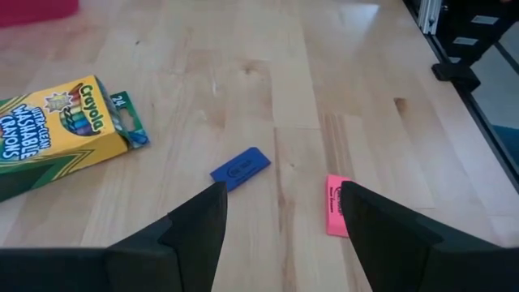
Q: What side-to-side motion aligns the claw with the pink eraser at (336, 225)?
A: That's 4.7 cm to the right.
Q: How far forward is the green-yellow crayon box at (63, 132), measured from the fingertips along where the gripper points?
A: 8.9 cm in the pointing direction.
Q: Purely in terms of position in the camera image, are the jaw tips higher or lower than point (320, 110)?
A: In the camera image, the jaw tips appear lower than point (320, 110).
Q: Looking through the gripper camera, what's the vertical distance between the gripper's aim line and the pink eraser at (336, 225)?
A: A correction of 7.0 cm down.
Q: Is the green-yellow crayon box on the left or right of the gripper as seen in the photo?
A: left
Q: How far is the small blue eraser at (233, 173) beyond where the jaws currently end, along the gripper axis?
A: Close to 9.8 cm.
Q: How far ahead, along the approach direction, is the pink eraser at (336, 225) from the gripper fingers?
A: Roughly 7.3 cm.
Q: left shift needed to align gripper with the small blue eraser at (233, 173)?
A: yes
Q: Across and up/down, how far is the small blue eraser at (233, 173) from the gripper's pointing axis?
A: Go 3.4 cm to the left and 3.8 cm down.
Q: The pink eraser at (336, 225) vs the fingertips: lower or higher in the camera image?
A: The pink eraser at (336, 225) is lower in the camera image.
